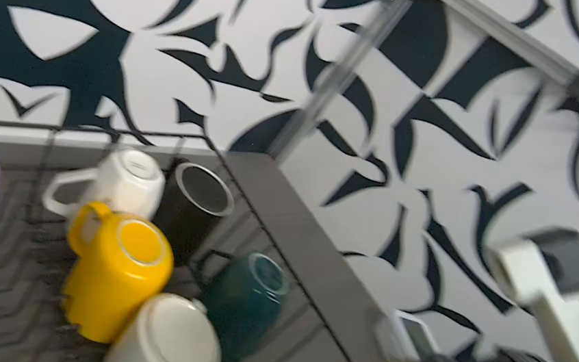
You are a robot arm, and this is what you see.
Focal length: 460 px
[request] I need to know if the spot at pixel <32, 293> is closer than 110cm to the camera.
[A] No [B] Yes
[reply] B
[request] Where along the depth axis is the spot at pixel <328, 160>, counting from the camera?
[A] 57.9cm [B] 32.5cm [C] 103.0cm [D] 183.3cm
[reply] C
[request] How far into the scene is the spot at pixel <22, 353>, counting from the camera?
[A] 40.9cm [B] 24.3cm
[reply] A
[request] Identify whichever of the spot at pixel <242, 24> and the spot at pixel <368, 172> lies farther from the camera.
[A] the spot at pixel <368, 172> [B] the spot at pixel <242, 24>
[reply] A
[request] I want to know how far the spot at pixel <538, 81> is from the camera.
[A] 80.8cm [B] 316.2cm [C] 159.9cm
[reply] A
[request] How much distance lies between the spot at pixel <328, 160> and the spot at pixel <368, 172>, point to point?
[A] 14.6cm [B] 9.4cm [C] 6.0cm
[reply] B
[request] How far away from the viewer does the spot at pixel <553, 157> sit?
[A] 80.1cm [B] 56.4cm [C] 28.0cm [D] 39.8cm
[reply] A
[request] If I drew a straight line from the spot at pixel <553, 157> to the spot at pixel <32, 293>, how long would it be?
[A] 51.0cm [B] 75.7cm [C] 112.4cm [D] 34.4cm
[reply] B
